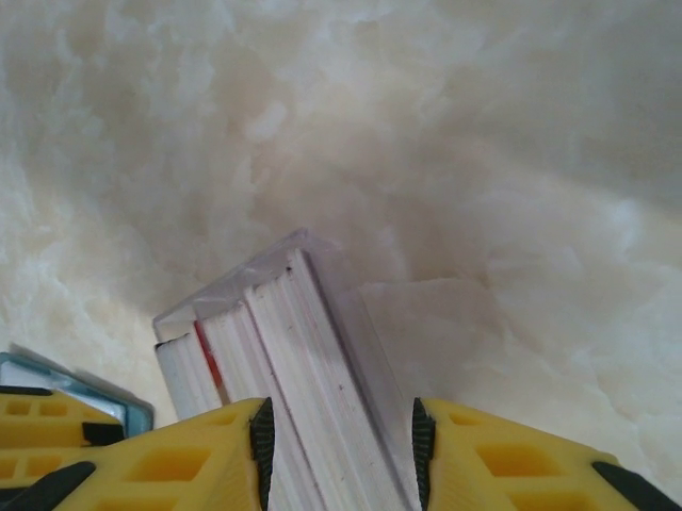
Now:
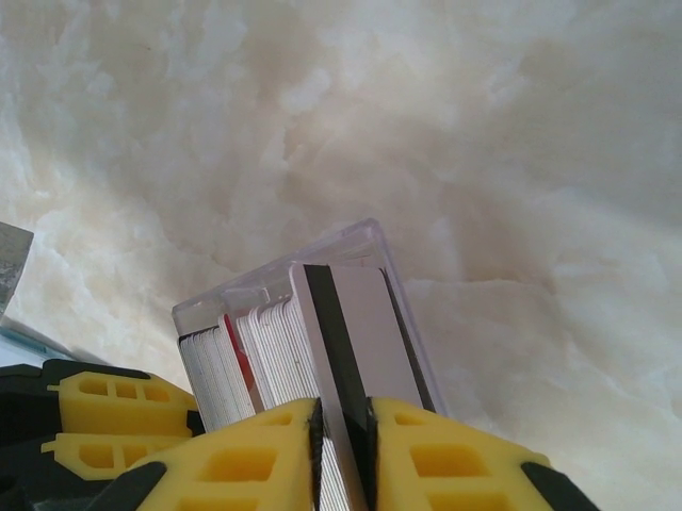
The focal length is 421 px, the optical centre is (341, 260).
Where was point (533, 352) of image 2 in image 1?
[476, 342]
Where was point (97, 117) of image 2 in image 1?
[90, 156]
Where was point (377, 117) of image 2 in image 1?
[328, 141]
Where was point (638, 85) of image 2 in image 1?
[542, 99]
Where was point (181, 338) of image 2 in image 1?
[158, 345]
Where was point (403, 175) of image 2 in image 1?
[353, 190]
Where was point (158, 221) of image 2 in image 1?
[146, 246]
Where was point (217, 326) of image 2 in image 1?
[189, 332]
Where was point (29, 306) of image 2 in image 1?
[35, 332]
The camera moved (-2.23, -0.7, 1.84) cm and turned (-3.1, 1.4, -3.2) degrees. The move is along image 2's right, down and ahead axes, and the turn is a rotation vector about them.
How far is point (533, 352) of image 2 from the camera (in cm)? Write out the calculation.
In image 1: (476, 342)
Lens distortion: small
Corrected for the turn = (476, 342) rotated by (3.1, -1.4, 3.2) degrees = (459, 325)
Disparity in x = 459 - 533 = -74 px
Pixels from centre = 459 - 341 = 118 px
Depth = (focal length * move right - pixels from centre * move ahead) / disparity = (421 * (-2.23) - 118 * 1.84) / (-74) = (-938.83 - 217.12) / (-74) = -1155.95 / (-74) = 15.6 cm
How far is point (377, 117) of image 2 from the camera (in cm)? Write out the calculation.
In image 1: (328, 141)
Lens distortion: small
Corrected for the turn = (328, 141) rotated by (3.1, -1.4, 3.2) degrees = (325, 115)
Disparity in x = 325 - 377 = -52 px
Pixels from centre = 325 - 341 = -16 px
Depth = (focal length * move right - pixels from centre * move ahead) / disparity = (421 * (-2.23) - (-16) * 1.84) / (-52) = (-938.83 - (-29.44)) / (-52) = -909.39 / (-52) = 17.5 cm
